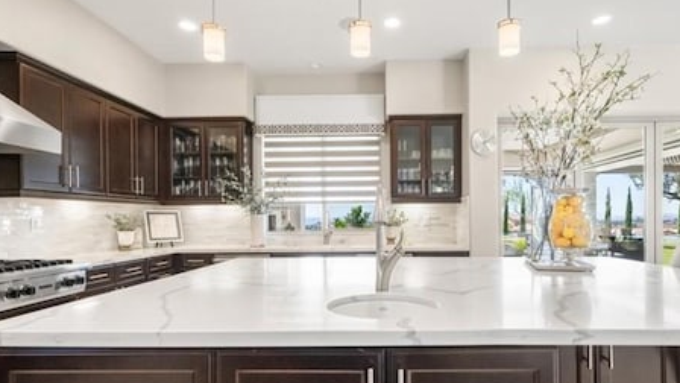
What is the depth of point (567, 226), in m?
2.047
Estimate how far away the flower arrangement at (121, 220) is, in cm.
434.8
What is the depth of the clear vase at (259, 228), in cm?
518.4
